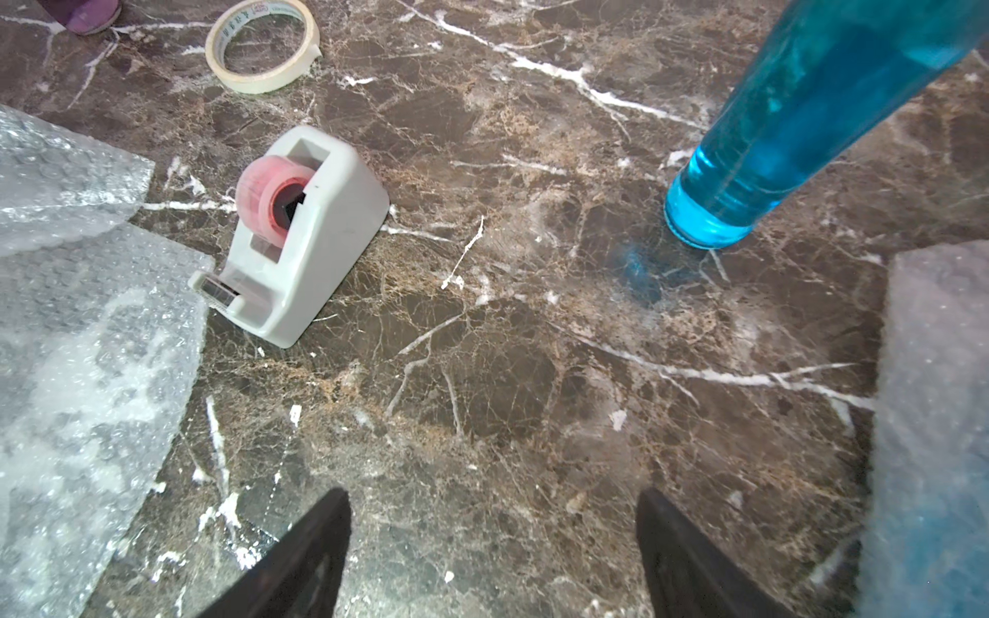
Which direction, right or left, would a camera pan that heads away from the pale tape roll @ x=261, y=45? Right
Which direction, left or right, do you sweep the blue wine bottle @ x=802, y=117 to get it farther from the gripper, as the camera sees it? Right
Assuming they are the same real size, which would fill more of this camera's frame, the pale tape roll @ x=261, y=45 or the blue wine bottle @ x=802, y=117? The blue wine bottle
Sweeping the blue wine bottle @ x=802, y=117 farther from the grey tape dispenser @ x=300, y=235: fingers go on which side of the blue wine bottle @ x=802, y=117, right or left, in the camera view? Left
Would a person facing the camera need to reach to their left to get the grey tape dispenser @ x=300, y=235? No
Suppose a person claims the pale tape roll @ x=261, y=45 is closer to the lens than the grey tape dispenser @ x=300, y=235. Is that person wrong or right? Wrong
